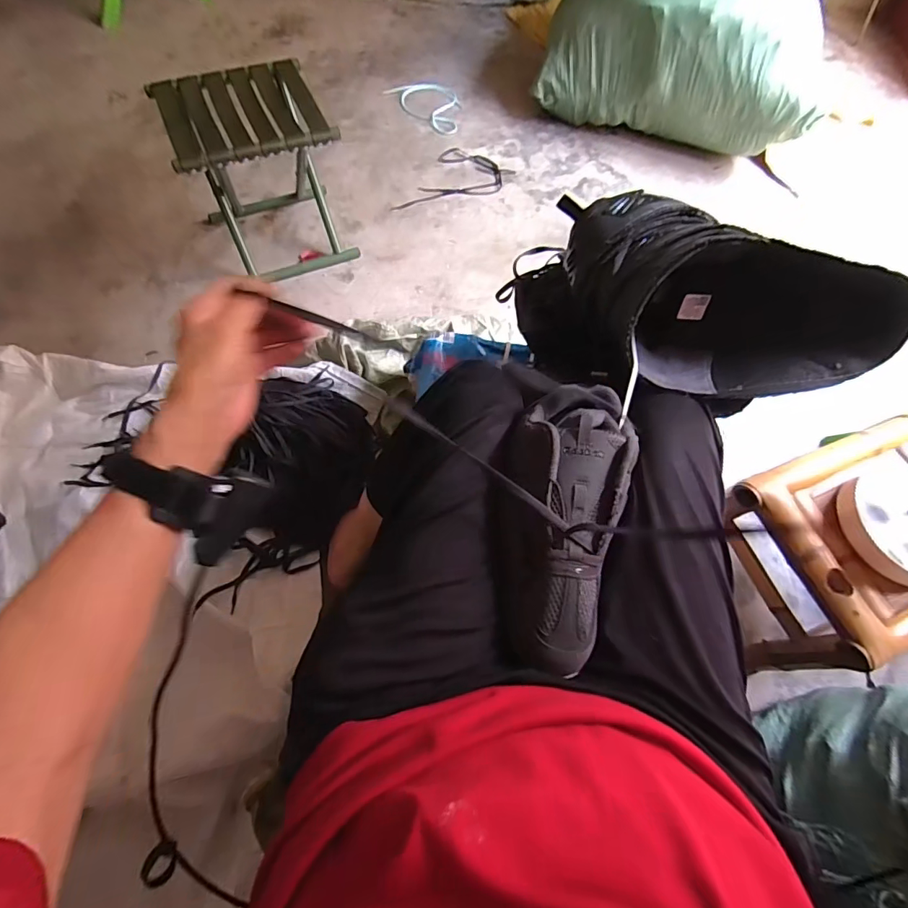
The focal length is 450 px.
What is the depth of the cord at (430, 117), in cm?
137.3
